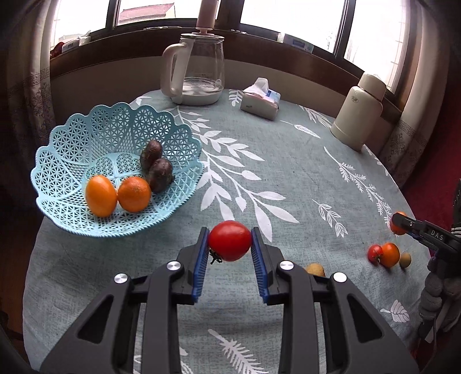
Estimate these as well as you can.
Trimming the picture from its left side, which would disappear sooner: the tomato located at <229, 239> or the small yellow-brown fruit located at <316, 269>?
A: the small yellow-brown fruit
B: the tomato
Answer: B
If a finger tracing straight across the picture must touch the tomato located at <229, 239> before the small yellow-brown fruit located at <316, 269>, does it start from the right or left?
A: left
B: right
Answer: A
